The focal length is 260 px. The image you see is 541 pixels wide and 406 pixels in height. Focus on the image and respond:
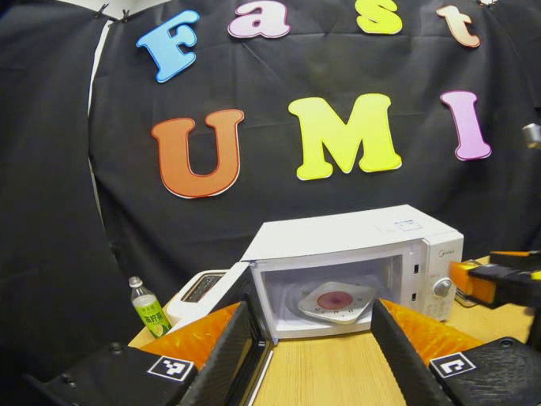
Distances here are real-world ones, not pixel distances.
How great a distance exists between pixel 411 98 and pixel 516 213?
0.624 m

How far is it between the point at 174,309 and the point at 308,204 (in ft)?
1.649

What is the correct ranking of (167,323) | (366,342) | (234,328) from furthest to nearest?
(167,323)
(366,342)
(234,328)

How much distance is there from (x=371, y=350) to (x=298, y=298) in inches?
9.13

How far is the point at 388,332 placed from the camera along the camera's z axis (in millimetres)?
101

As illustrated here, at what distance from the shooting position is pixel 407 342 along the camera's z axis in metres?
0.082

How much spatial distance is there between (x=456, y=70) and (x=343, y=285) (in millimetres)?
919

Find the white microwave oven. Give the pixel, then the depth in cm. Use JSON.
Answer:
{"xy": [357, 237], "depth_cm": 42.6}

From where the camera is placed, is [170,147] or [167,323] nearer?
[167,323]

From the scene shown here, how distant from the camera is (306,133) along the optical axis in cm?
72.1

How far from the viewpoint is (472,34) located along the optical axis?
21.13 inches

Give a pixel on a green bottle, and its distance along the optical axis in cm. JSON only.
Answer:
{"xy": [150, 310], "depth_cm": 44.6}

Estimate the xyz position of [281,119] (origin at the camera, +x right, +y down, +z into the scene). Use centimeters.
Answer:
(2.7, -28.3, 72.0)

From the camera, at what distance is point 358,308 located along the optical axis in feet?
1.513

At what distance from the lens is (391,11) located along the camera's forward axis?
613 millimetres

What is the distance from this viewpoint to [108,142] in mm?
709

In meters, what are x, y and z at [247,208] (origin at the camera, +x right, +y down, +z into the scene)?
(-0.069, 0.020, 0.753)

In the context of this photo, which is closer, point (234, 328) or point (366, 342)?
point (234, 328)

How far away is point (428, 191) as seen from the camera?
682 mm
